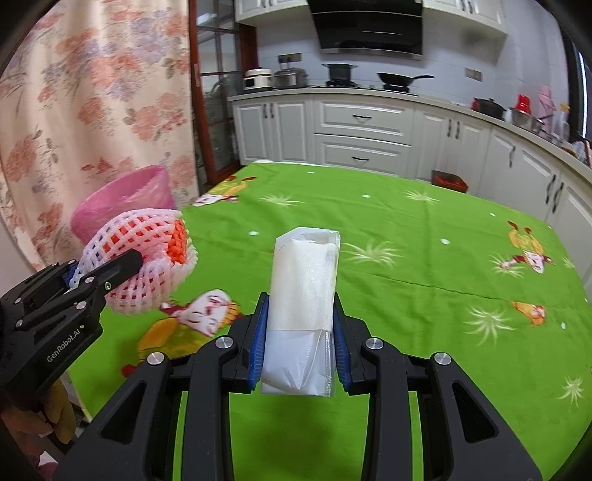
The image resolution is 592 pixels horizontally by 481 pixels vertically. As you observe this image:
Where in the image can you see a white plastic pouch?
(305, 273)

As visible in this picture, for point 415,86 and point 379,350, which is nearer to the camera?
point 379,350

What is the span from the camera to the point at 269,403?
0.477 ft

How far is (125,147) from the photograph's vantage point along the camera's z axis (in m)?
0.438

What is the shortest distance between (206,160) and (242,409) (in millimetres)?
2094

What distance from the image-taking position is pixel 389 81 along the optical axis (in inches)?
51.62

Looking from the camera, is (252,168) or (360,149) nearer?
(252,168)

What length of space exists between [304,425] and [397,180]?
0.454 m

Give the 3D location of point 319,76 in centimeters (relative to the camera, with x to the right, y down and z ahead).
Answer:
(20.3, -158.6, 172.2)

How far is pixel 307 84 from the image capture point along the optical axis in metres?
1.797

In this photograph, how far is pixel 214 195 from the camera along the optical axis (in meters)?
0.427

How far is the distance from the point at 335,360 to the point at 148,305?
142 millimetres

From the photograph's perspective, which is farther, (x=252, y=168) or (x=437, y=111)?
(x=437, y=111)

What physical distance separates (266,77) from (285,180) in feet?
5.991

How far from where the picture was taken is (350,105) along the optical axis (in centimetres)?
137.1

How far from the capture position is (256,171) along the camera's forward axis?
51.2cm

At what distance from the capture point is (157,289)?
14.2 centimetres

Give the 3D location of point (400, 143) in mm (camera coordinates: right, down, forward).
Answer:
(725, -718, 1384)
